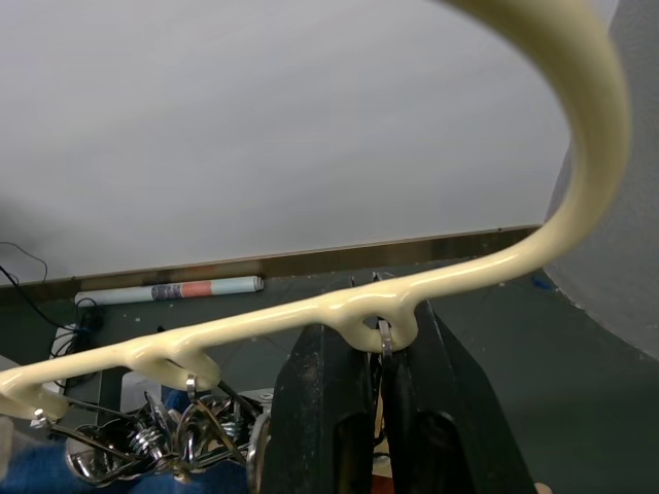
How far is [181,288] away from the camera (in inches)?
45.73

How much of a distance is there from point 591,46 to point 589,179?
0.020 m

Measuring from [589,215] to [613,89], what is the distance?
0.068 feet

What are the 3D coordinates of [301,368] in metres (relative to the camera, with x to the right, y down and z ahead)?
(-0.005, 0.021, 0.068)

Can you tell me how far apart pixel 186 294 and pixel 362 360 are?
1.181 m

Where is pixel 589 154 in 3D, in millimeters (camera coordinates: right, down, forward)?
(40, -13, 62)

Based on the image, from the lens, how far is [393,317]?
68 mm

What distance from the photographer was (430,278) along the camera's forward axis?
67 millimetres

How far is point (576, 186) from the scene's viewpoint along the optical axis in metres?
0.067

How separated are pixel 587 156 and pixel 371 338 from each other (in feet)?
0.149

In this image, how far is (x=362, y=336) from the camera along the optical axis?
0.231 feet

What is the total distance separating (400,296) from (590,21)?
4.7 centimetres

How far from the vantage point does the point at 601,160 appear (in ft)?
0.203

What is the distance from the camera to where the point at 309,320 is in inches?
2.81

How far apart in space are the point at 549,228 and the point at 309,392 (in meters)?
0.049

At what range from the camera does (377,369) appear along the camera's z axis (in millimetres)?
74

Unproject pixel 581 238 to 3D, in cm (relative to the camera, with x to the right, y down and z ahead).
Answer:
(4.3, 0.0, 6.9)

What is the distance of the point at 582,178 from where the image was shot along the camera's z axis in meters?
0.065
